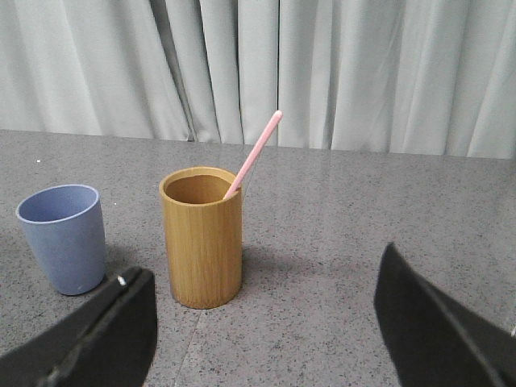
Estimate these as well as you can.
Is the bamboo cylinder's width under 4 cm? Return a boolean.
false

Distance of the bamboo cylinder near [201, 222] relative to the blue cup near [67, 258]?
15.3 cm

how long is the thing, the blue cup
12.0 cm

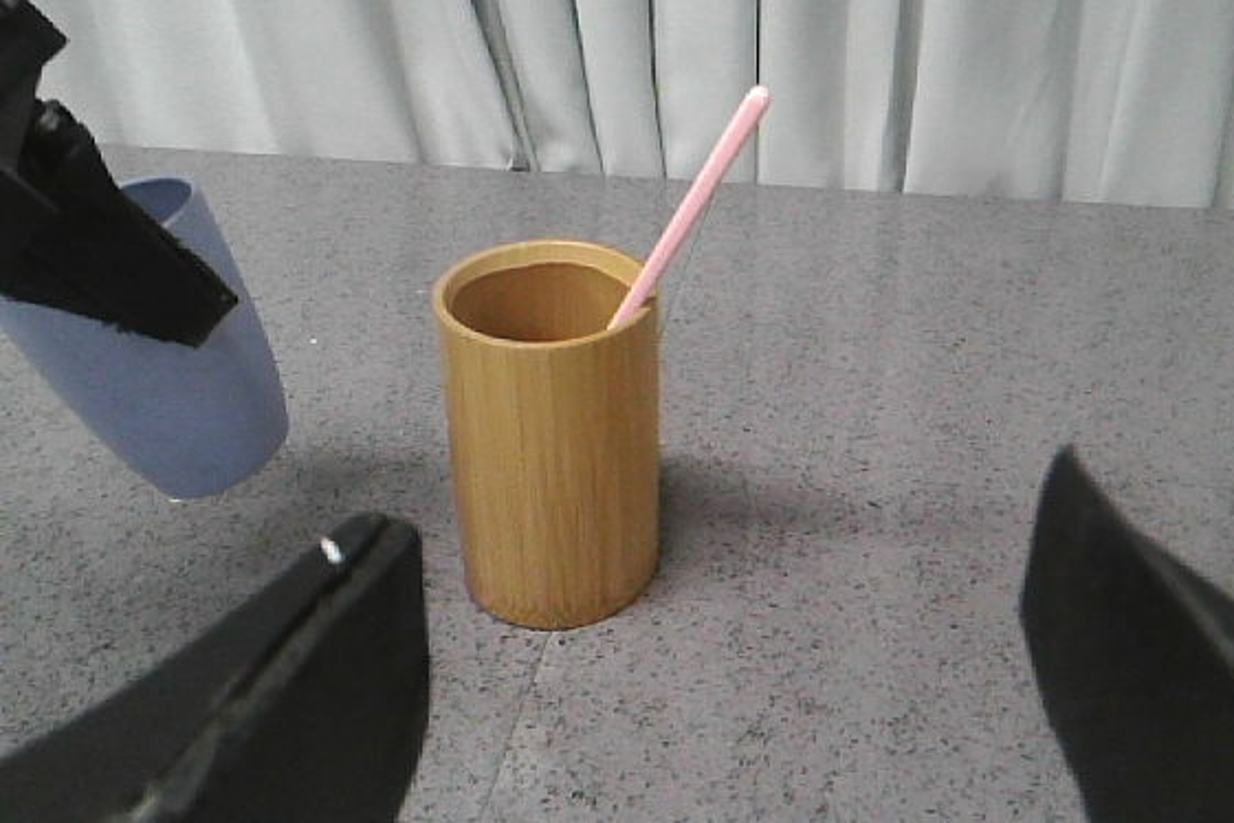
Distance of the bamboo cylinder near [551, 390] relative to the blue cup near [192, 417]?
13.4 cm

